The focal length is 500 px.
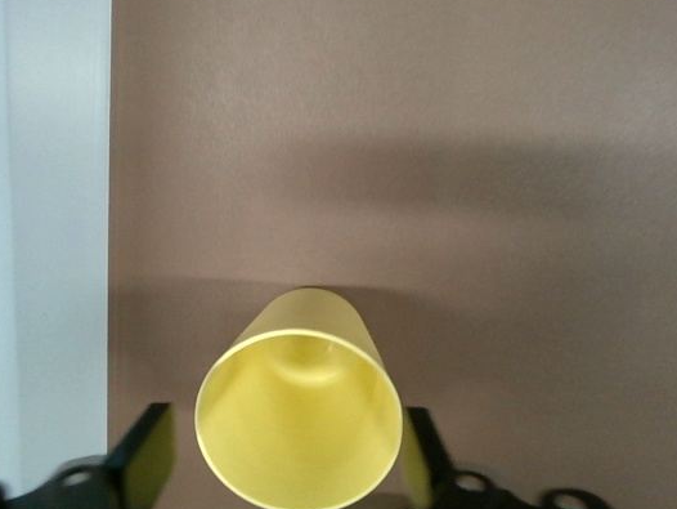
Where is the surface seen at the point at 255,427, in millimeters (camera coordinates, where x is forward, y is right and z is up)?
(228, -38, -80)

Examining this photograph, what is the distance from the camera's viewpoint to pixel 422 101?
0.771 ft

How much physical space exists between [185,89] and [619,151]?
20.8 cm

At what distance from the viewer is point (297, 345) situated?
10.42 inches

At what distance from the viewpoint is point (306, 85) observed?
233 mm

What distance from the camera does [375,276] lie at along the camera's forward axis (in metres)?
0.255

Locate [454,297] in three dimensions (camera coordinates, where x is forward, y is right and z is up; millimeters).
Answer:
(258, 59, -22)

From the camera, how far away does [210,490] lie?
0.941ft

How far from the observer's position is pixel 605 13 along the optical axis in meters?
0.226

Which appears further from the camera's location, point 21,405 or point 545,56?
point 21,405

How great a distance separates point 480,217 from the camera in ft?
0.813

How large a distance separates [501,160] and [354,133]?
0.071 meters

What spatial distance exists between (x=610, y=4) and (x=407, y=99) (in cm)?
9.8

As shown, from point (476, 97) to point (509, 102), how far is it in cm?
1.5

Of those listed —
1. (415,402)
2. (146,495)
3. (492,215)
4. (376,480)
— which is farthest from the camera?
(415,402)

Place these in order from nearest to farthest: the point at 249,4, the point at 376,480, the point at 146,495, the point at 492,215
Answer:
the point at 146,495
the point at 376,480
the point at 249,4
the point at 492,215

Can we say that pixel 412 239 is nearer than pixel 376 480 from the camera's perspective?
No

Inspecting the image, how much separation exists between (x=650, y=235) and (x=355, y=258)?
0.146 metres

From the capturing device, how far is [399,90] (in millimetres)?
234

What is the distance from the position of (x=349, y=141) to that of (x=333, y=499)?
0.157 meters

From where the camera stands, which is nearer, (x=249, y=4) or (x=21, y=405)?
(x=249, y=4)

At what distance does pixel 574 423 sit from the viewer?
0.274 meters

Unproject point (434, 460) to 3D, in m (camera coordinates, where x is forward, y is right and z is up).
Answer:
(0.123, 0.023, -0.051)
